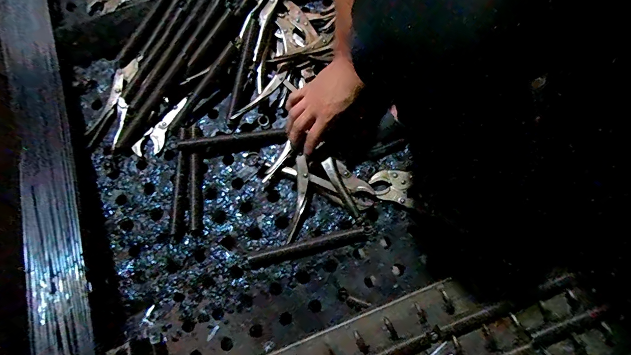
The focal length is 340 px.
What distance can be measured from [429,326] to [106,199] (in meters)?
0.573

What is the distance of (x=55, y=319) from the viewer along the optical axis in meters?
0.449

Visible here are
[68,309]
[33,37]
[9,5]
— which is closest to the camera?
[68,309]

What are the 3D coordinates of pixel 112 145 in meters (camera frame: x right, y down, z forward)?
(-0.372, -0.059, 0.628)

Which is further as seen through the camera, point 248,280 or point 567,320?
point 248,280

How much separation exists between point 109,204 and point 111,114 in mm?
171

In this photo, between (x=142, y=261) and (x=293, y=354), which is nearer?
(x=293, y=354)

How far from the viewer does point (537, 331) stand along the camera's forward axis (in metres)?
0.459

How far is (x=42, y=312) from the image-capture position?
0.459m

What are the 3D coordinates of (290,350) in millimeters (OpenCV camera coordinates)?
(-35, 239, 472)

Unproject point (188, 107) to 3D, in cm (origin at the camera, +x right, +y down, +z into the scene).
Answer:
(-23.6, -13.1, 63.8)

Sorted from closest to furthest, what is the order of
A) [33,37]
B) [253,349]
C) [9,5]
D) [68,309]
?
[68,309] → [253,349] → [9,5] → [33,37]

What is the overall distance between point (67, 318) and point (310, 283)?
0.342 meters

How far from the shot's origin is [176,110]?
25.29 inches

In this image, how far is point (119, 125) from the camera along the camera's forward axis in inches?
25.12

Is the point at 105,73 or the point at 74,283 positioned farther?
the point at 105,73

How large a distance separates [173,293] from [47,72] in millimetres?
465

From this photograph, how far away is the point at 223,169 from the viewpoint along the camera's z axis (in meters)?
0.631

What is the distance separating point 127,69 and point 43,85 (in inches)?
5.71

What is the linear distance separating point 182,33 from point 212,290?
18.02 inches

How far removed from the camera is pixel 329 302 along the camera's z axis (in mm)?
559

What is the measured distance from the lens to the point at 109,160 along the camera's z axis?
24.54 inches

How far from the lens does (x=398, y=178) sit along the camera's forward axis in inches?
23.69
